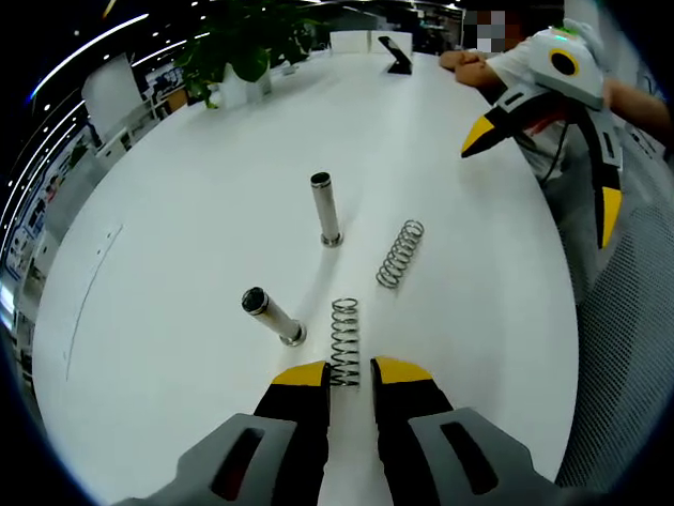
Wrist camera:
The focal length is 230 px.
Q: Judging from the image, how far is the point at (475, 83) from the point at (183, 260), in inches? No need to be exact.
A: 31 in
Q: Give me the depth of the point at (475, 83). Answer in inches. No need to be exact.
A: 17 in
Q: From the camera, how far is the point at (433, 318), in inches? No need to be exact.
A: 5 in
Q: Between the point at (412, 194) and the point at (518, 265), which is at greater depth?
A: the point at (412, 194)
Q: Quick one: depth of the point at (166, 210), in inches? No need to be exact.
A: 9 in
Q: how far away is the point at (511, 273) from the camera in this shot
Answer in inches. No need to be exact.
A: 6 in
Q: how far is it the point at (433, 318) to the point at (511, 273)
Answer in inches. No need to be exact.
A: 3 in
